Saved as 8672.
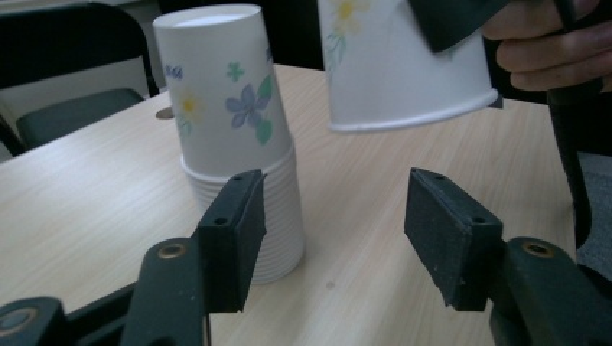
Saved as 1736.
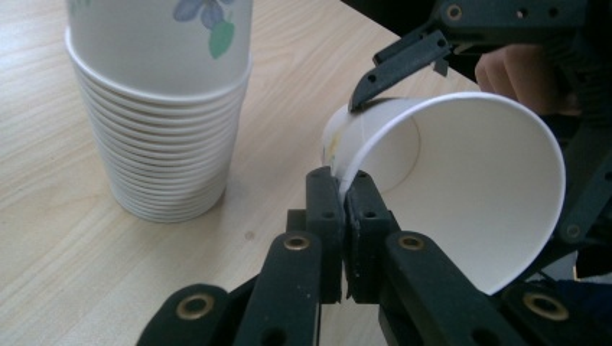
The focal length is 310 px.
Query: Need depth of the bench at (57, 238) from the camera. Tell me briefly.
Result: Around 16.8 centimetres.
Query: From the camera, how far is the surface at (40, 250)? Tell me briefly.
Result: It's 16.3 centimetres away.
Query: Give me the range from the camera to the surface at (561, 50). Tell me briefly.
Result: Approximately 11.8 centimetres.
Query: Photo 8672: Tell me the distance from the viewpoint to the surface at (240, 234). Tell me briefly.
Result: Estimated at 7.7 centimetres.
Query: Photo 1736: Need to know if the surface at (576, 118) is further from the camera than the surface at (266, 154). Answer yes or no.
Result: No
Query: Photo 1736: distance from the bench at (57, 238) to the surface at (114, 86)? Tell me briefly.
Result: About 10.8 centimetres, straight-line.
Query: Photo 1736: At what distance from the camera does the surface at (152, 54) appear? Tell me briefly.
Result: About 10.5 centimetres from the camera.
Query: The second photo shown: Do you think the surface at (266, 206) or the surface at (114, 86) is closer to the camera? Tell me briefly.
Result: The surface at (114, 86), by the look of it.
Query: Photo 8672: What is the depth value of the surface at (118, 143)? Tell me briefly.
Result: Somewhere near 42.6 centimetres.
